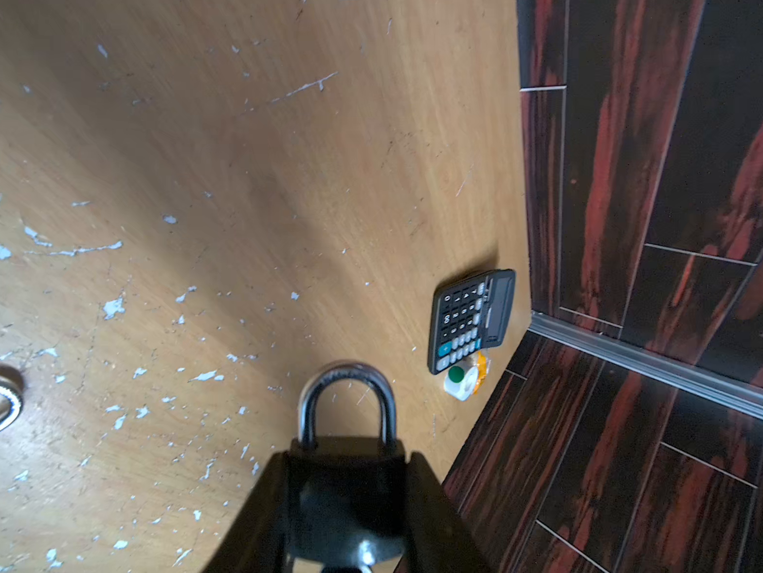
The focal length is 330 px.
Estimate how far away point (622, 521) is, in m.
0.536
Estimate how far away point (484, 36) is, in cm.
33.5
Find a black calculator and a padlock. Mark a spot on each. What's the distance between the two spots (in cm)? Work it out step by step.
Black calculator: pixel (471, 312), depth ≈ 44.5 cm
Padlock: pixel (344, 472), depth ≈ 7.9 cm
Offset across the image ≈ 17.1 cm
Depth offset = 44.5 − 7.9 = 36.6 cm
Total distance = √(offset across the image² + depth offset²) = √(17.1² + 36.6²) = 40.4 cm
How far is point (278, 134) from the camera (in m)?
0.213
